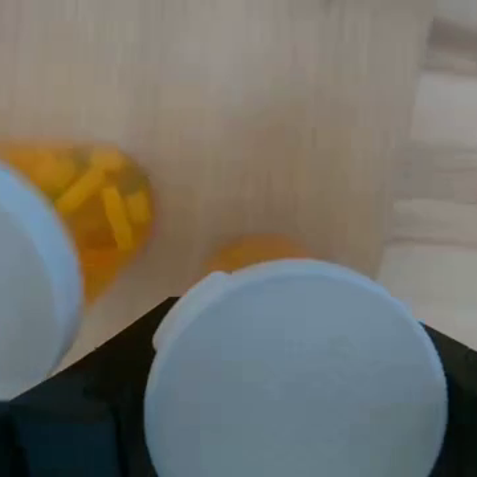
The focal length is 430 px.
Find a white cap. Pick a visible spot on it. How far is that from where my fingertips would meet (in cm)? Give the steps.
Where the fingertips would meet: at (266, 314), depth ≈ 10.9 cm
White cap: at (296, 391), depth ≈ 6.2 cm
Ahead = object depth - fingertip depth = 6.2 - 10.9 = -4.7 cm
Right of the fingertips ≈ 0.0 cm
Down from the fingertips ≈ 0.3 cm
Distance = √(ahead² + right² + down²) = √((-4.7)² + 0.0² + 0.3²) = 4.7 cm
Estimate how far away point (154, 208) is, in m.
0.127
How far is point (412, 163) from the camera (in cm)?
16.3
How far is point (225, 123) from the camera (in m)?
0.120
